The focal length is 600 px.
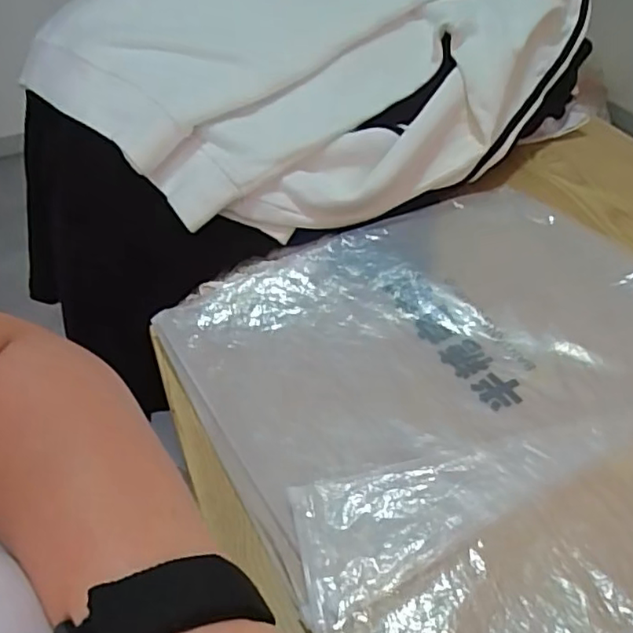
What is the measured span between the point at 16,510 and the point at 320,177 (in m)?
0.405

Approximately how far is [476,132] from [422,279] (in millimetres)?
179

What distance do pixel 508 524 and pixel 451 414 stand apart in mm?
95

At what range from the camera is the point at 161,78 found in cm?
63.1

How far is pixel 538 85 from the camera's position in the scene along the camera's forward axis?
67.4 cm

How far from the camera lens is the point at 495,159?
2.119ft

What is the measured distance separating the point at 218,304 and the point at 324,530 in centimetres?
22.6

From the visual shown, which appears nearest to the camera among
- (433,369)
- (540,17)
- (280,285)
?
(433,369)

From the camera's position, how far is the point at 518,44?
25.27 inches

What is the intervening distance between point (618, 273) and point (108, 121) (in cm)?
48.2

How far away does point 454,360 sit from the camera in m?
0.469

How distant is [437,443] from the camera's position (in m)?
0.402

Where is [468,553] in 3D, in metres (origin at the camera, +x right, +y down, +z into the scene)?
(0.090, 0.141, 0.337)

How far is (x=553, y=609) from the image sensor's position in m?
0.317

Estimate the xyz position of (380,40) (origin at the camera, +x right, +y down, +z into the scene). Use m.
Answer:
(0.065, -0.270, 0.623)

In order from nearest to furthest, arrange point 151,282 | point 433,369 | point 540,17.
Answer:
point 433,369 → point 151,282 → point 540,17

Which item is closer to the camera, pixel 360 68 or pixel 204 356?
pixel 204 356

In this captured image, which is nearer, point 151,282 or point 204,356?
point 204,356

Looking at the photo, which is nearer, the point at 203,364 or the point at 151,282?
the point at 203,364

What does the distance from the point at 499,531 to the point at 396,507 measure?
6.4 centimetres

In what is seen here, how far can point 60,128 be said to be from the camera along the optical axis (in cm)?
67.2

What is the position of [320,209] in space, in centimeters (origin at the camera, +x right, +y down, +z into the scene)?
(0.5, -9.4, 55.5)

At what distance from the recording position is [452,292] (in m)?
0.510
